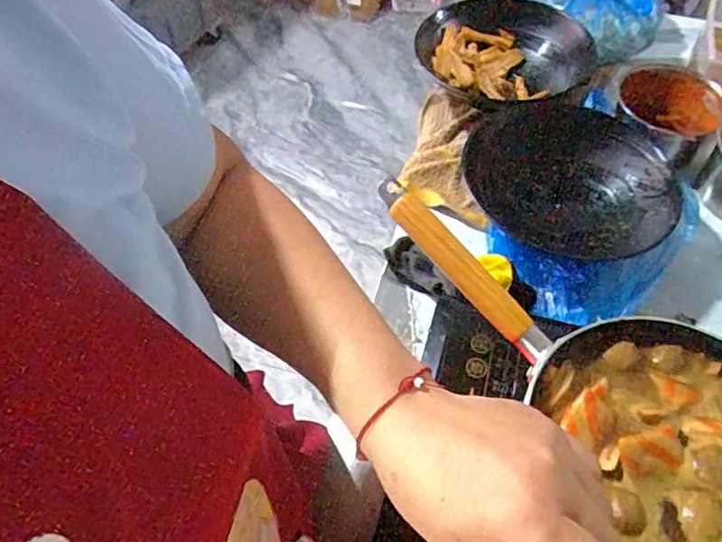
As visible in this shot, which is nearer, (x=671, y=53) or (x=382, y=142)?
(x=671, y=53)

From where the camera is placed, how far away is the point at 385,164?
6.565 ft

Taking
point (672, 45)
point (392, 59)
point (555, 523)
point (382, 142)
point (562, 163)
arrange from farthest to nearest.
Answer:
point (392, 59) > point (382, 142) > point (672, 45) > point (562, 163) > point (555, 523)

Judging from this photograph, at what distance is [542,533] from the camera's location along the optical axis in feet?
0.700

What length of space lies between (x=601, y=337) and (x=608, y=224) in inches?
9.46

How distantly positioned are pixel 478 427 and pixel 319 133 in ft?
6.418

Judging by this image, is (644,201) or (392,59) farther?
(392,59)

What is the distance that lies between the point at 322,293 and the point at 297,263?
0.023 metres

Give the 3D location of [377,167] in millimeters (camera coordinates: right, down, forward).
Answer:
(60, -371, 1987)

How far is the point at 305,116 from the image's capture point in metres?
2.153

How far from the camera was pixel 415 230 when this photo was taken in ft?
1.422

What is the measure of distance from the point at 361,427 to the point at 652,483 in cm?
22.3

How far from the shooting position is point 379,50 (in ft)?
8.628

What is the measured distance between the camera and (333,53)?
2622mm

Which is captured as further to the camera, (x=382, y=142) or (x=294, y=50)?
(x=294, y=50)

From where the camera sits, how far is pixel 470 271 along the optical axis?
419 millimetres

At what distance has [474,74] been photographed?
2.455 feet

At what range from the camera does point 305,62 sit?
103.52 inches

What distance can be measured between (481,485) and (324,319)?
0.366 feet

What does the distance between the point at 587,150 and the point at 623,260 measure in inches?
7.00

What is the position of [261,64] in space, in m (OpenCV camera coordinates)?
(-0.413, -0.866, 2.360)

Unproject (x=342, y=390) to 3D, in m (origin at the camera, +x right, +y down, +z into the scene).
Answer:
(-0.009, 0.058, 0.271)

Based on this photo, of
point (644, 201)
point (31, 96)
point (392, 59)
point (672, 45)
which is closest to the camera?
point (31, 96)
